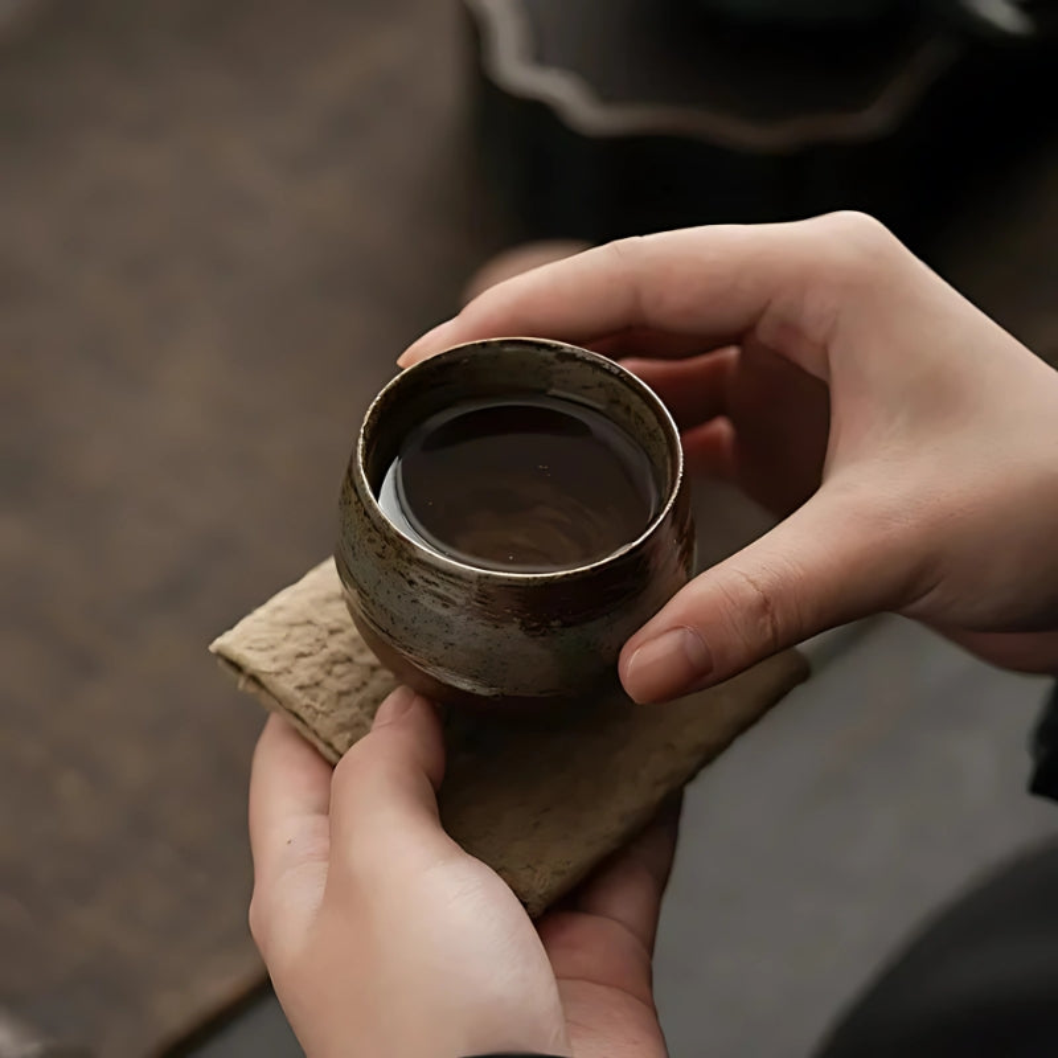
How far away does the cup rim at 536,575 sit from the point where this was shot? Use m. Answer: Roughly 0.404 m from the viewpoint.
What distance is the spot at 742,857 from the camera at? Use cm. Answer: Roughly 57.7 cm.
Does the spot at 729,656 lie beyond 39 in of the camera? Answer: no
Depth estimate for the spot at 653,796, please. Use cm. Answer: 47.3 cm.
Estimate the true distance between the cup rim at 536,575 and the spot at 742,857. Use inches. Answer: The distance is about 7.9 in.
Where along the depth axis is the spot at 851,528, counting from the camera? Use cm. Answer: About 44.2 cm.
